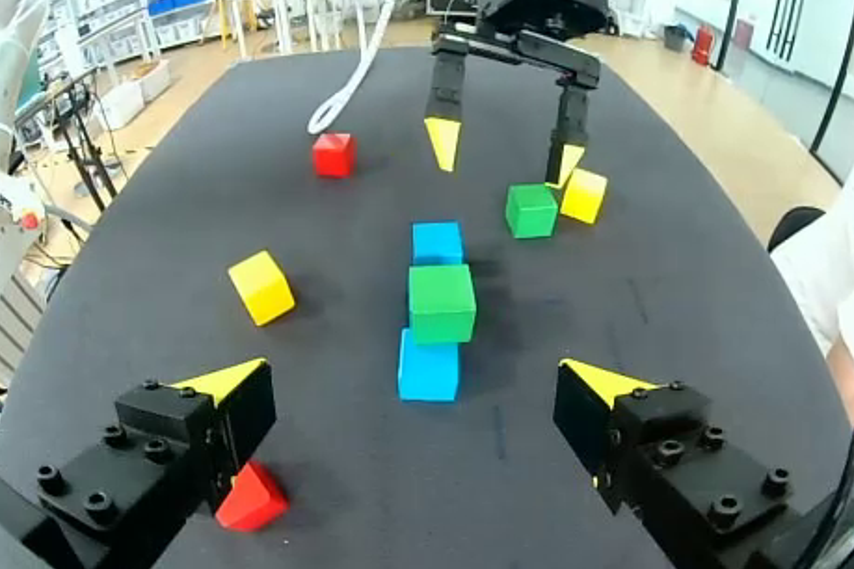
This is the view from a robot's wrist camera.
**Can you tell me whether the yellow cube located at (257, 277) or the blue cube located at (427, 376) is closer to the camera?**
The blue cube

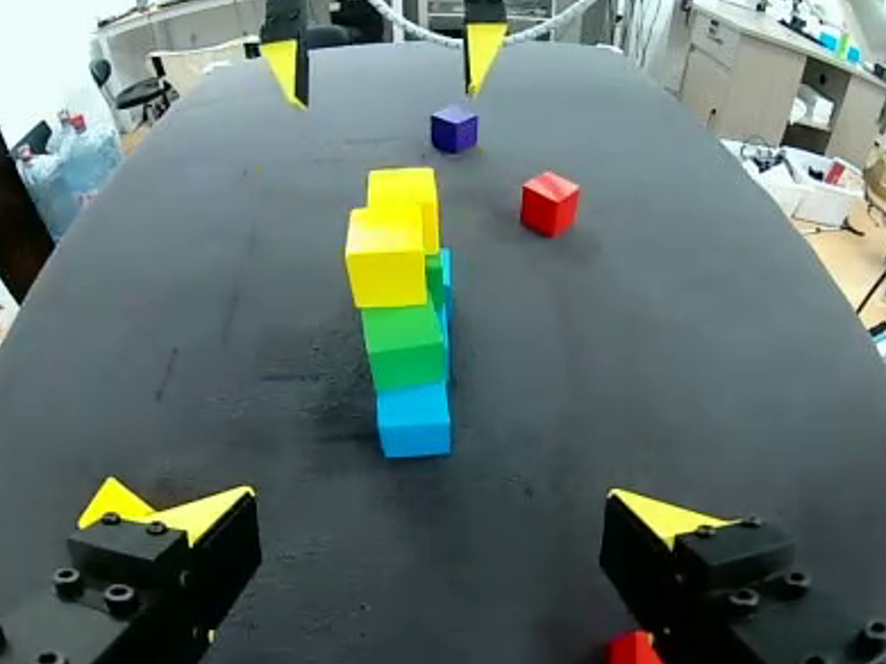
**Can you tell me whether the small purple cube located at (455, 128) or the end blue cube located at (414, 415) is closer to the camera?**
The end blue cube

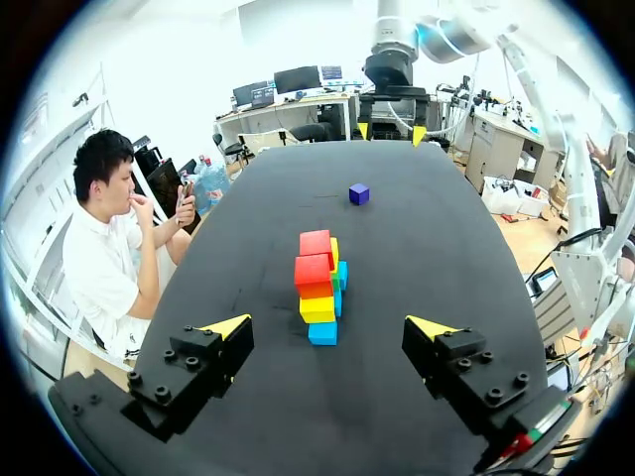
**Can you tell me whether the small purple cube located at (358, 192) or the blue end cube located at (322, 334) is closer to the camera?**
The blue end cube

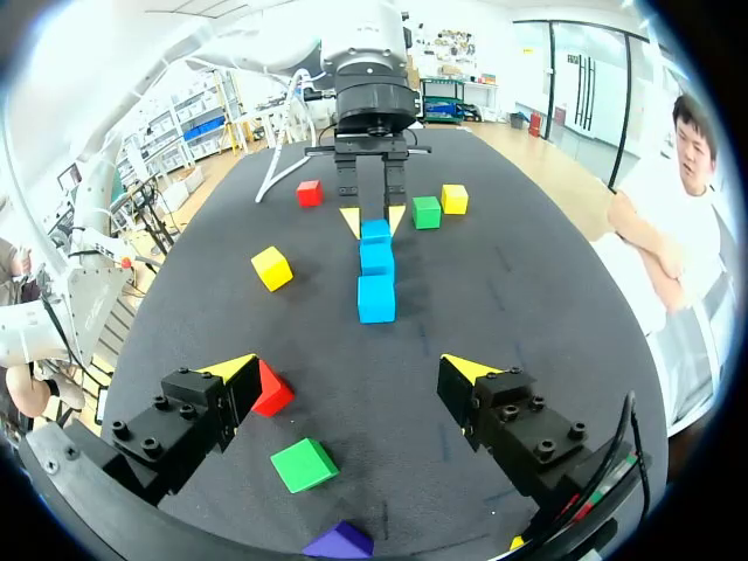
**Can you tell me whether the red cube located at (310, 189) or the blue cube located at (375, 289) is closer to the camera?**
The blue cube

